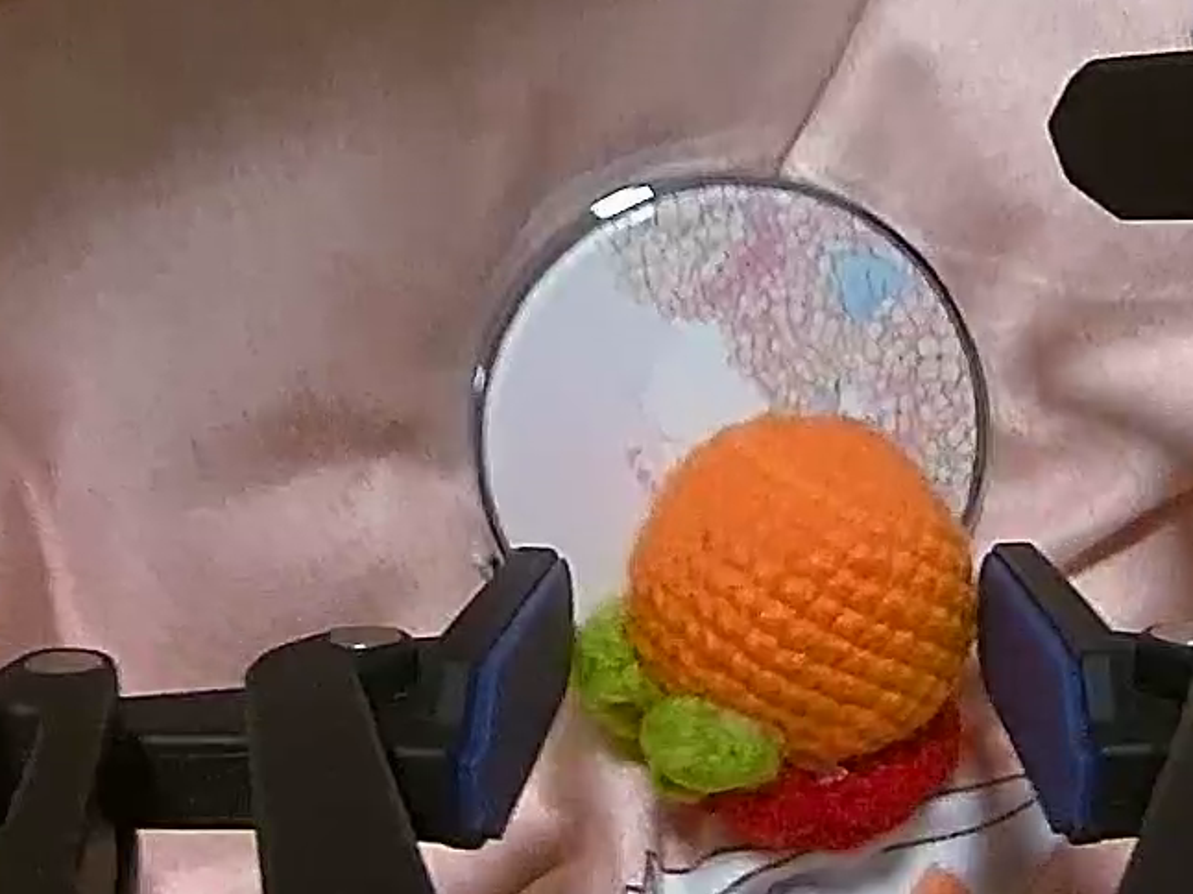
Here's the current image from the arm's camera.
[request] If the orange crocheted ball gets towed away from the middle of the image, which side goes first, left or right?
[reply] right
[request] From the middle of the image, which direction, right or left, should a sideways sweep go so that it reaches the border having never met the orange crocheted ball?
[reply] left
